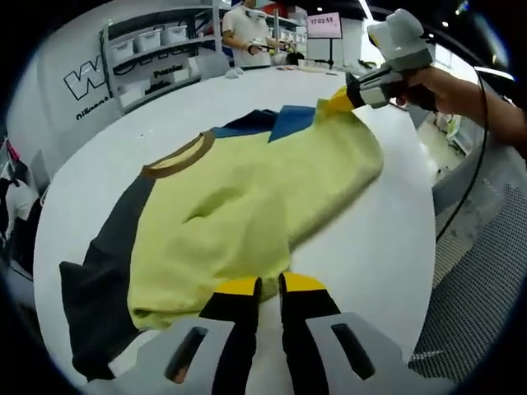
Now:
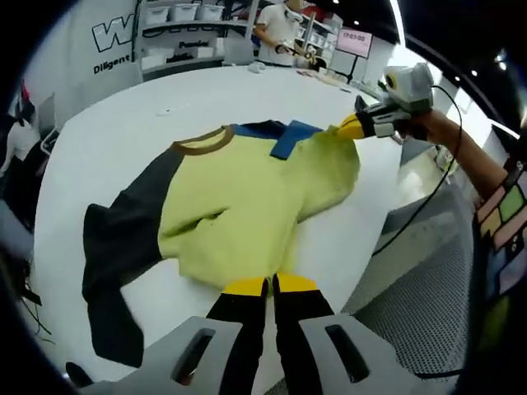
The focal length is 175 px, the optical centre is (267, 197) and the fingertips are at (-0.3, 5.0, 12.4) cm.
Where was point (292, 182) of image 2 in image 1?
[300, 174]
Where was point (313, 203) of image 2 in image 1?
[334, 192]
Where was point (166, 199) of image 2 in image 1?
[136, 241]
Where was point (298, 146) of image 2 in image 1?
[297, 132]
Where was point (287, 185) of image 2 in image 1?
[293, 180]
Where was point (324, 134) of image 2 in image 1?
[322, 111]
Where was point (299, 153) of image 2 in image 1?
[300, 139]
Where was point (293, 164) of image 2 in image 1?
[296, 154]
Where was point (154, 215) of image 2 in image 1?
[124, 266]
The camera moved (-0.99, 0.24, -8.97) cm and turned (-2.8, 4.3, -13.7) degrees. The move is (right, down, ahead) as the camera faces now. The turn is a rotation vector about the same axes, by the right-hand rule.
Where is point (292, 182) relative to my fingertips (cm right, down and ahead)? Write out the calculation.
In image 1: (300, 174)
Lens distortion: small
With the camera's turn undone = (300, 174) rotated by (2.8, -4.3, 13.7) degrees = (292, 173)
Parallax in y = 173 - 182 = -9 px, too small to triangulate
Depth by eye ≈ 27.5 cm
Right of the camera = (x - centre x) · depth / focal length = (292 - 267) · 27.5 / 175 = 3.9 cm
Down from the camera = (y - centre y) · depth / focal length = (182 - 197) · 27.5 / 175 = -2.4 cm
Offset = (right, down, depth) - fingertips = (3.9, -2.4, 27.5) - (-0.3, 5.0, 12.4) = (4.2, -7.4, 15.1) cm
Between the fingers? no
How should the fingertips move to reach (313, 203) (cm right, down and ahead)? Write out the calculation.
In image 1: (334, 192)
Lens distortion: too large to triangulate
Depth by eye ≈ 25.2 cm
Right of the camera ≈ 6.8 cm
Down from the camera ≈ 0.9 cm
Offset = (right, down, depth) - fingertips = (6.8, 0.9, 25.2) - (-0.3, 5.0, 12.4) = (7.1, -4.1, 12.8) cm
Between the fingers? no
